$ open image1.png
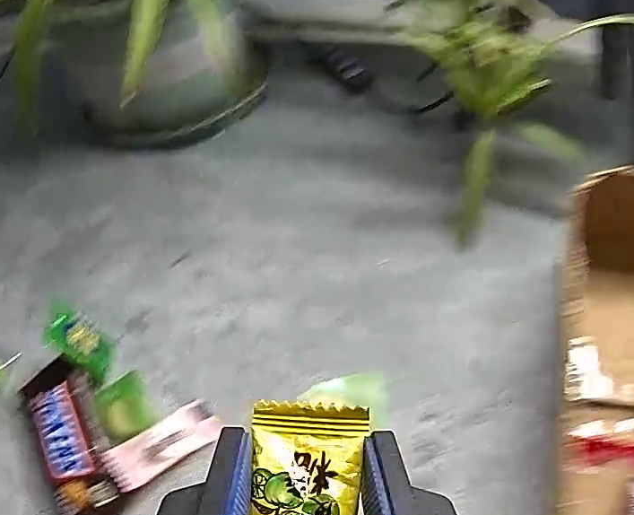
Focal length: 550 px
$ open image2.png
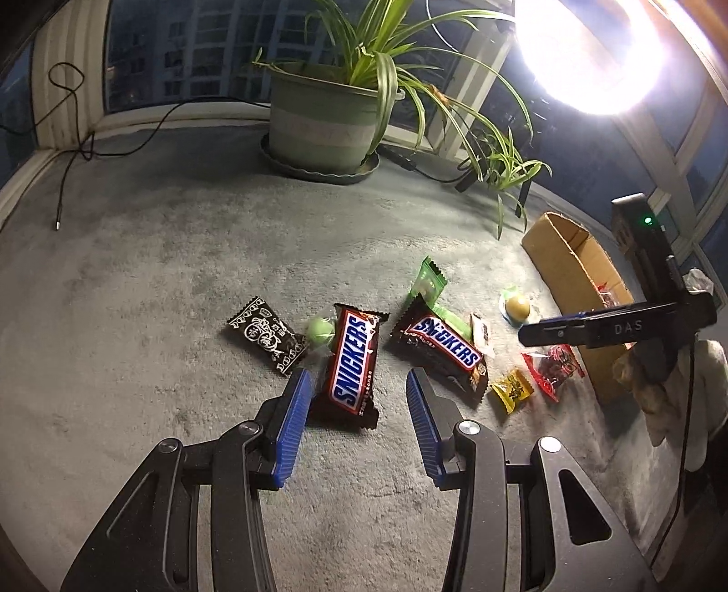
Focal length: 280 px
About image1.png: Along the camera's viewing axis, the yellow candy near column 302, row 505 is 11 centimetres out.
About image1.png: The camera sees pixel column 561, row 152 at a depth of 32 centimetres.
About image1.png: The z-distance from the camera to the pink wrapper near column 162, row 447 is 22 centimetres.
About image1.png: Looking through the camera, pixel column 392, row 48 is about 42 centimetres away.
